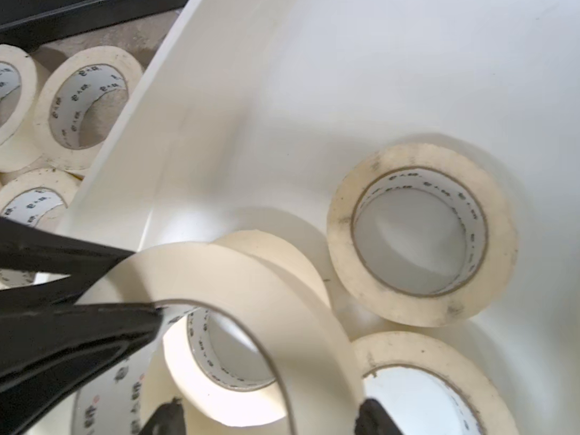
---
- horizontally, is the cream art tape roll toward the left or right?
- Right.
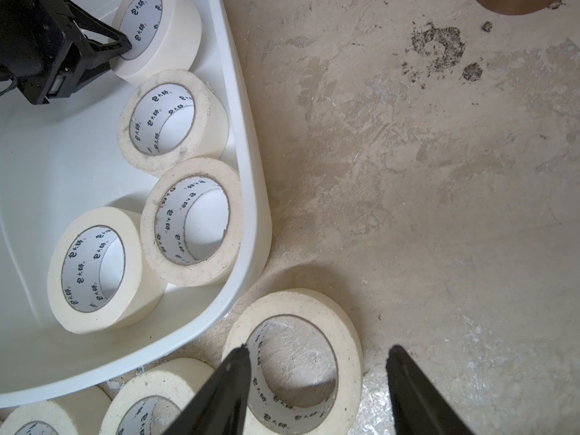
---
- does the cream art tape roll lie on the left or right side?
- Left.
